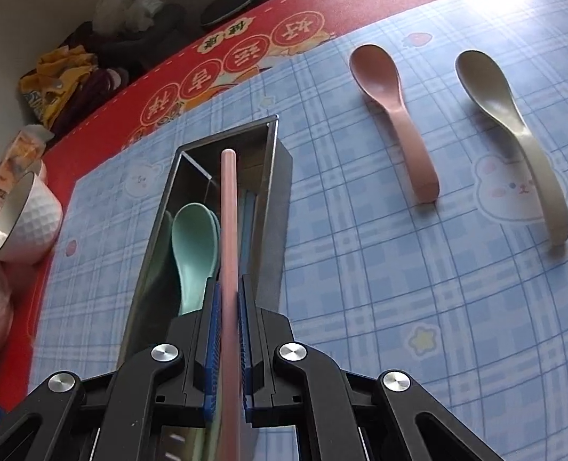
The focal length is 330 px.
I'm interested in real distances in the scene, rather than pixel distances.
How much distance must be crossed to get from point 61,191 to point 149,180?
25.1 cm

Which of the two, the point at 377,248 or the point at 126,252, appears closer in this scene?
the point at 377,248

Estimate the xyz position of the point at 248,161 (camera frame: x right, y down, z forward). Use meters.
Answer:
(-0.028, -0.055, 0.257)

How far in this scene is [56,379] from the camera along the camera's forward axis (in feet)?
0.190

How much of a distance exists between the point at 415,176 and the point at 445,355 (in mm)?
102

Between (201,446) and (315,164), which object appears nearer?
(201,446)

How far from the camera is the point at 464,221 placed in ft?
0.562

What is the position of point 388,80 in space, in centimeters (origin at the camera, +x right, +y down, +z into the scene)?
(8.4, -11.2, 22.7)

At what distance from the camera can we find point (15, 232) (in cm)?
32.2

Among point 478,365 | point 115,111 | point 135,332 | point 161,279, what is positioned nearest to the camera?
point 478,365

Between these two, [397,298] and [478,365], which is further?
[397,298]

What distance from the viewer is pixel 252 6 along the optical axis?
32.62 inches

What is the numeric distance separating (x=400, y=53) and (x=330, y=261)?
0.649 ft

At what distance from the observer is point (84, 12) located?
874mm

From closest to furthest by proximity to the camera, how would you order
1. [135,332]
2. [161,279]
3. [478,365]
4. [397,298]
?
[478,365]
[397,298]
[135,332]
[161,279]

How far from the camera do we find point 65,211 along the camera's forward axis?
1.353 ft

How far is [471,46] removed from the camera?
0.217m

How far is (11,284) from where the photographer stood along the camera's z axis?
416mm

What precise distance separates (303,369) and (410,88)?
23.1 centimetres

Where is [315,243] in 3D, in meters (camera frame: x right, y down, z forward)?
(0.020, 0.008, 0.211)

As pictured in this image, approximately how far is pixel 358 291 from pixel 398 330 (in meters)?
0.033

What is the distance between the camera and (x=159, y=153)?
34.8cm

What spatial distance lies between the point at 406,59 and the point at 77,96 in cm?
76.4
